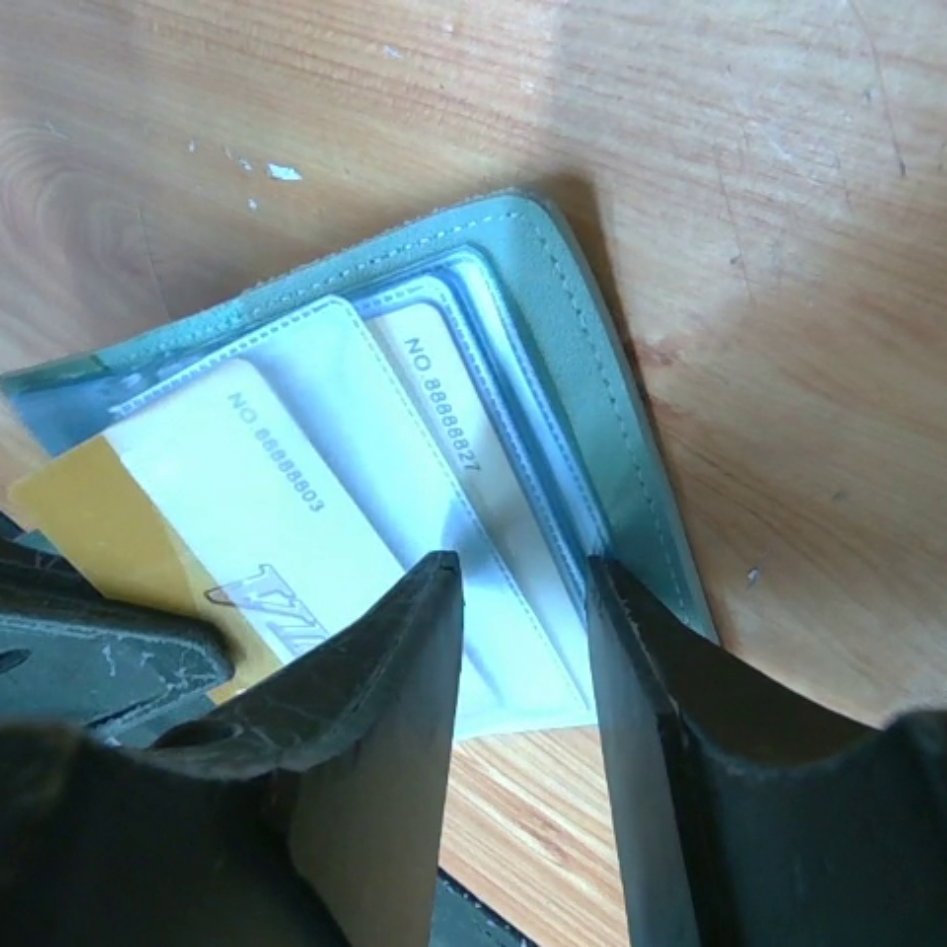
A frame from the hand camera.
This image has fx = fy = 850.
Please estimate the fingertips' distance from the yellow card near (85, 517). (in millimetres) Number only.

83

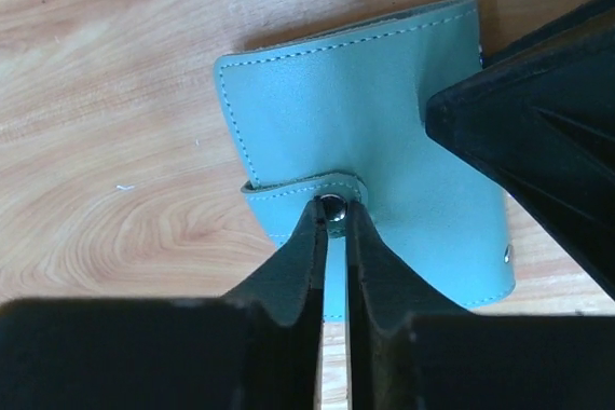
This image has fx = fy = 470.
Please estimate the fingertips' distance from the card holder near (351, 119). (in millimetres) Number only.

32

